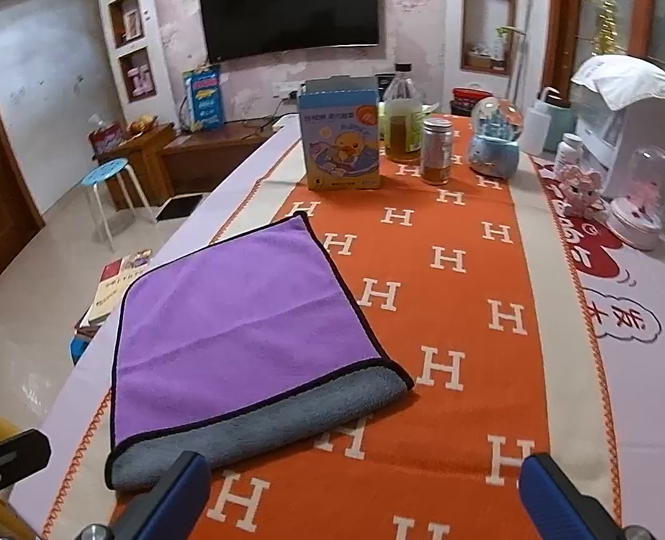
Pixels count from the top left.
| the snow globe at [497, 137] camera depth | 63.4 cm |
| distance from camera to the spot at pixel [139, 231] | 222.3 cm |
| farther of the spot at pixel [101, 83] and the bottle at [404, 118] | The spot at pixel [101, 83] |
